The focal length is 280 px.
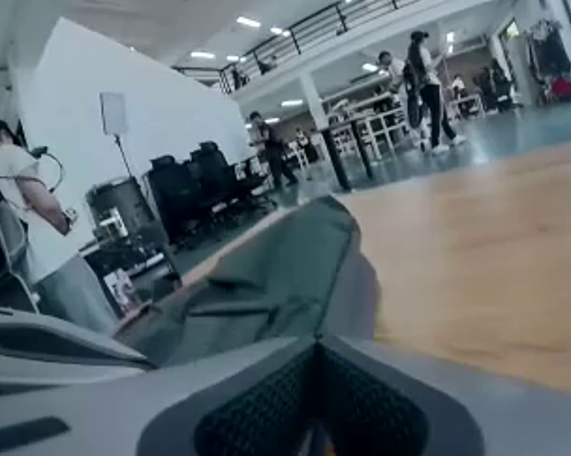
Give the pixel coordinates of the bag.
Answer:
(278, 269)

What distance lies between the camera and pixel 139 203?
3.19m

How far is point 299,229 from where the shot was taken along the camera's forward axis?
31.4 centimetres

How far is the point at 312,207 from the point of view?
31.8 cm

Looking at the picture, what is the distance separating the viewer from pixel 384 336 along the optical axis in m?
0.29

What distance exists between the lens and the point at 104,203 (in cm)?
293.7

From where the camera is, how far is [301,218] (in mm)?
318
